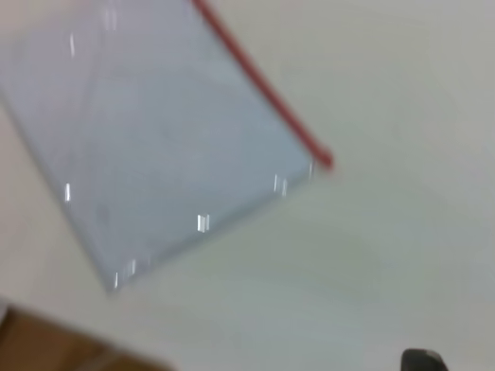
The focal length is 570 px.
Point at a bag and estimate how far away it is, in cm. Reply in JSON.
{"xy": [151, 132], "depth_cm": 56.4}
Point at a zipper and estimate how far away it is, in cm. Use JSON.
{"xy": [255, 79], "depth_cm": 59.6}
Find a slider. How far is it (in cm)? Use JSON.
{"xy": [324, 163], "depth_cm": 55.7}
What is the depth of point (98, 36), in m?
0.615
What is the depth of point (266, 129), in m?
0.569
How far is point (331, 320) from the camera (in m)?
0.489
